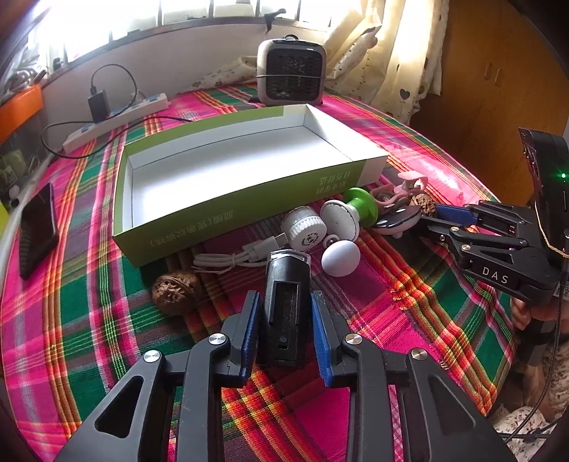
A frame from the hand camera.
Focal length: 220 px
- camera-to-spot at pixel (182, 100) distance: 38.2 cm.
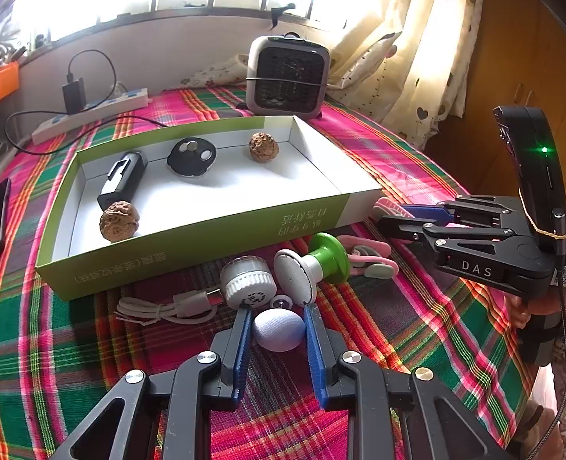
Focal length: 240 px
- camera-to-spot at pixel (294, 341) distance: 10.4 cm.
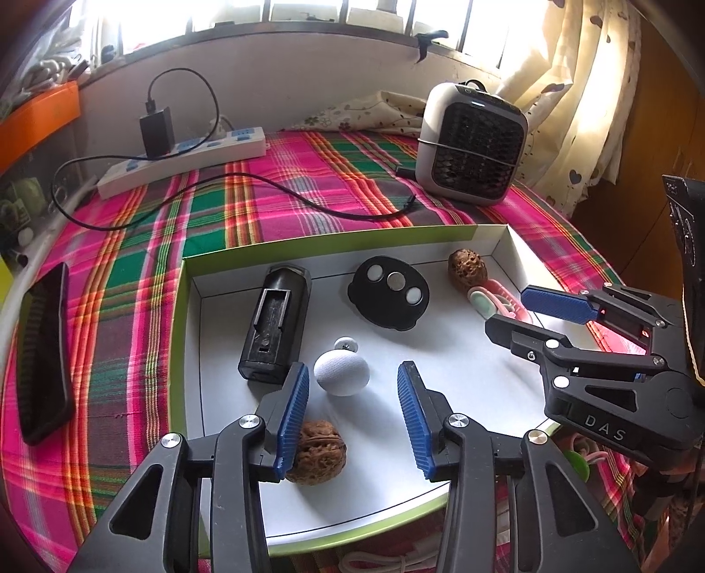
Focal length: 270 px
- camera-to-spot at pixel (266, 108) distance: 38.0 cm.
